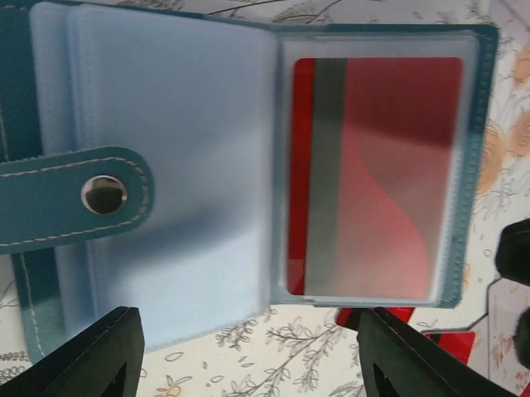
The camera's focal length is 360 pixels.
The holder seen at <8, 99> would end up on which side, right or left, if the picture were turned through 180°?

right

Answer true or false: in the wrist camera view, the gripper is to the left of the red card seen at <382, 165>.

true

Which way does the red card seen at <382, 165> travel if it's shoved inward, toward the photo's middle, right or left?

left

